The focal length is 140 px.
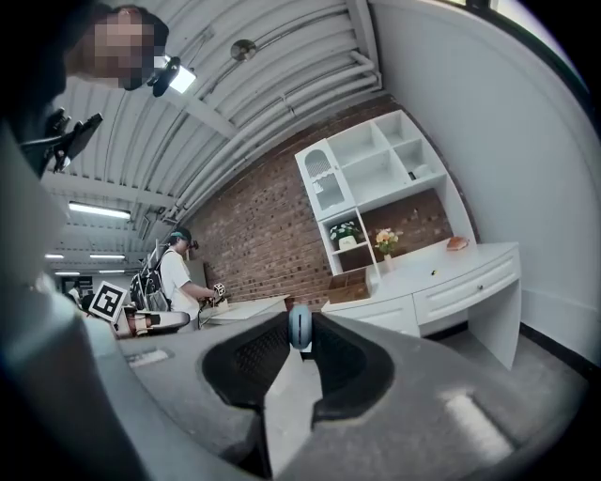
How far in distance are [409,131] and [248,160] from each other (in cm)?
195.6

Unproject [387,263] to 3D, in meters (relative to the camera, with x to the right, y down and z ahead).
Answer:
(0.620, 0.166, 0.923)

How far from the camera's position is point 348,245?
0.96 m

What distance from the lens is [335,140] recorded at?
1.05 meters

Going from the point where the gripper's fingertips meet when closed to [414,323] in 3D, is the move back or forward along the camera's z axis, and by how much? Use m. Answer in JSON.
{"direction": "forward", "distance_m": 0.340}

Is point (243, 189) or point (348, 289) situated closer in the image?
point (348, 289)

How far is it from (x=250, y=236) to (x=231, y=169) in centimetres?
101.1

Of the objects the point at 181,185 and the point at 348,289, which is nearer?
the point at 348,289

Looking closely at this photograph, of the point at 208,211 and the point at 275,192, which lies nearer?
the point at 275,192

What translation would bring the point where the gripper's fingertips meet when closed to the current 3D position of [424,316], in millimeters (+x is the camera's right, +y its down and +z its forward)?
(517, 259, 325)

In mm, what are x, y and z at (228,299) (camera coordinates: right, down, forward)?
(-1054, 849, 1830)

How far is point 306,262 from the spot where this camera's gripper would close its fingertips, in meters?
1.29

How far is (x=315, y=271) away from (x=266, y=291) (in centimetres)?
65.1

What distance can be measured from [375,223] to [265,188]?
1.32 metres

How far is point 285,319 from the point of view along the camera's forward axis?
9.7 centimetres

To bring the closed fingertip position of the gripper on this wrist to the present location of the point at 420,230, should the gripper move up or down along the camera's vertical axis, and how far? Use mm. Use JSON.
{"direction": "up", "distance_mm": 136}

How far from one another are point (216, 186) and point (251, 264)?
1497 mm

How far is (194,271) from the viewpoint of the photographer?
190.3 cm

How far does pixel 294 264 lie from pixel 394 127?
1.64 metres

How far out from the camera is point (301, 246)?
4.655 ft

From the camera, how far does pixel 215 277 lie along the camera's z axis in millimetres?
1981

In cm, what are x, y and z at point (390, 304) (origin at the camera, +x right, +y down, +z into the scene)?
(36.7, 26.6, 50.0)

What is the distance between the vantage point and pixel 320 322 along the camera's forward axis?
0.299 ft

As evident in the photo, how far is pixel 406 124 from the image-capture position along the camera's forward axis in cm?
80.3

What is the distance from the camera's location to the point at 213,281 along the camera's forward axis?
6.563ft

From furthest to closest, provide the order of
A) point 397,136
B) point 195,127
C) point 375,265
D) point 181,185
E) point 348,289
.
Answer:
point 181,185, point 195,127, point 397,136, point 375,265, point 348,289

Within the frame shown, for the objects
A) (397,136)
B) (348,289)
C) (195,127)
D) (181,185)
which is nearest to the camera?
(348,289)
